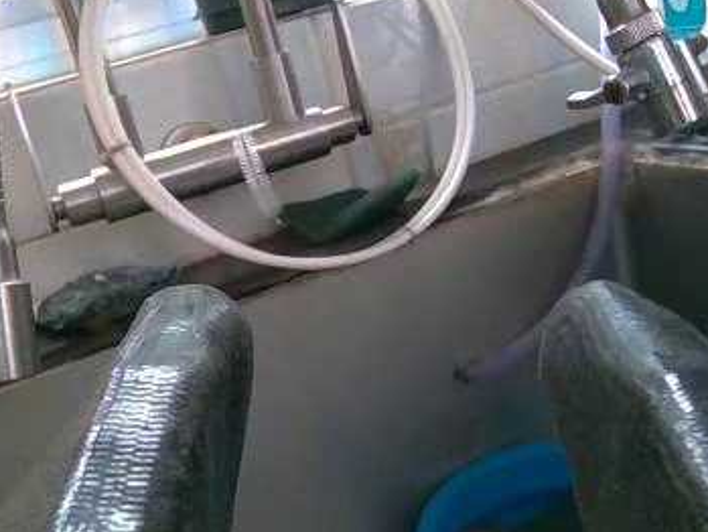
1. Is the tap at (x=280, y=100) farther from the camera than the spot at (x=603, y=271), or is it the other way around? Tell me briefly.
Looks like the spot at (x=603, y=271).
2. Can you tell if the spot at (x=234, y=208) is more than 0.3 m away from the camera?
yes
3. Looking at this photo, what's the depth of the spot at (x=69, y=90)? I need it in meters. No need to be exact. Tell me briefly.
Roughly 0.42 m.
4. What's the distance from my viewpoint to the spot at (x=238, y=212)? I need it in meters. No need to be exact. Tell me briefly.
Estimated at 0.44 m.
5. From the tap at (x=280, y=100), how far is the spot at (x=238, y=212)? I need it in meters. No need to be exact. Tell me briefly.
Just about 0.07 m.
